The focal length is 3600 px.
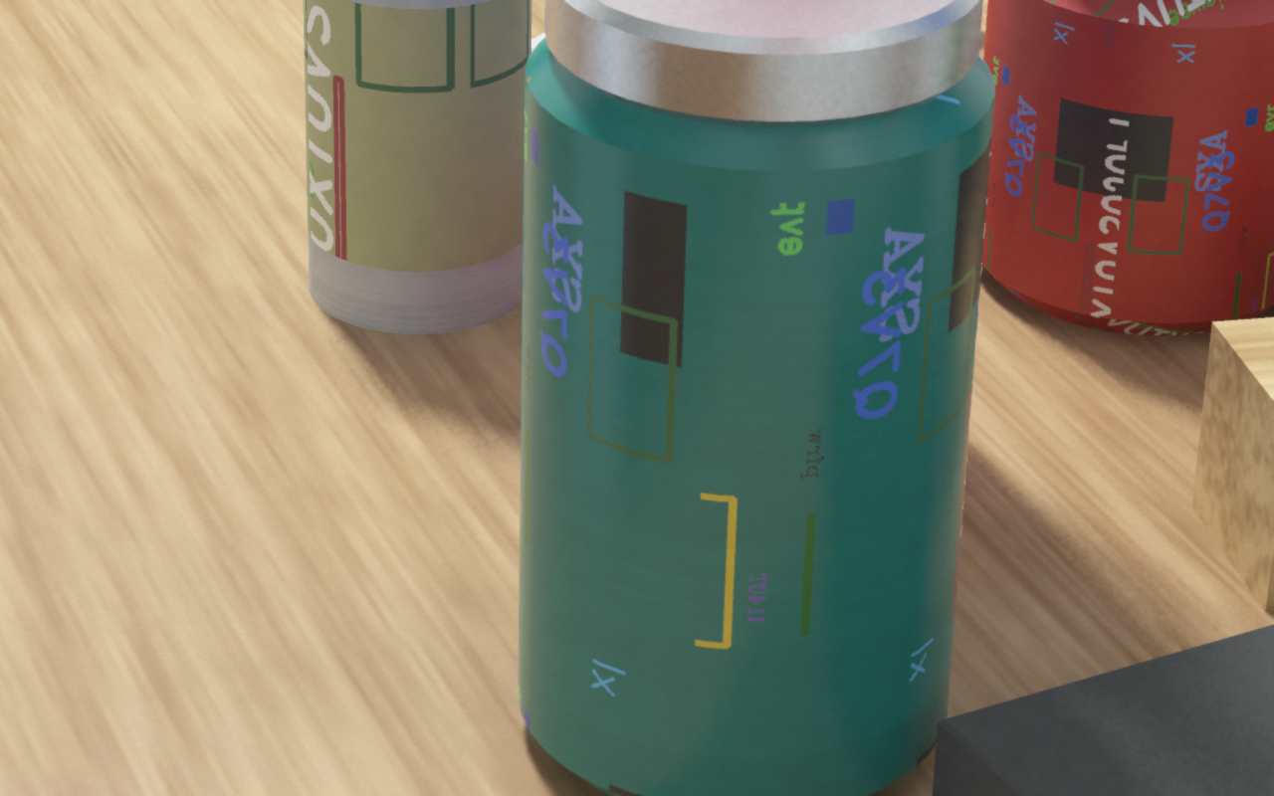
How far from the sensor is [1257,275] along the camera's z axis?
781 mm

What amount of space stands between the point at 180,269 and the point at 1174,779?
298 mm

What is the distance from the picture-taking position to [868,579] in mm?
593

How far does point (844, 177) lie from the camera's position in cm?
55.5

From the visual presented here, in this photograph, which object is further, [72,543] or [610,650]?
[72,543]

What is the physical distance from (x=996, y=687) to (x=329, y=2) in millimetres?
210

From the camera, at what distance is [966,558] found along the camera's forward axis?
69.9 centimetres

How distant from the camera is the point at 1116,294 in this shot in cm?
77.7

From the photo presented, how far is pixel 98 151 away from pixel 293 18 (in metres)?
0.097

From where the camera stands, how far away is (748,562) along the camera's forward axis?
58.5cm

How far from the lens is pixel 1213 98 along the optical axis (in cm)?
75.5

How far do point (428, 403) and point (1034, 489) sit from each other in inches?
5.02

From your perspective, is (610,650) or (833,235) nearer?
(833,235)

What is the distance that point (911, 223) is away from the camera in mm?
566

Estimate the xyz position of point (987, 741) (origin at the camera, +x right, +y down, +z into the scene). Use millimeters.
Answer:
(59, 58, 604)

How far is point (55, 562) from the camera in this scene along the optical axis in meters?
0.689

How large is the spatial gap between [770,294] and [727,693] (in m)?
0.074

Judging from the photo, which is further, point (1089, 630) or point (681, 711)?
point (1089, 630)

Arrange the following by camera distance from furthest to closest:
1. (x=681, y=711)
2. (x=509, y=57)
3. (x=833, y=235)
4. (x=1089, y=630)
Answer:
(x=509, y=57) > (x=1089, y=630) > (x=681, y=711) > (x=833, y=235)

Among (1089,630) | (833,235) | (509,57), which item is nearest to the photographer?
(833,235)

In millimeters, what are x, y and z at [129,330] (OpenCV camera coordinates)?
(-110, -15, 777)

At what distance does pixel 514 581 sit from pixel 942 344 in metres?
0.134

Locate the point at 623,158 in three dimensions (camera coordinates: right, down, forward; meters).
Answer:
(-0.002, -0.037, 0.559)
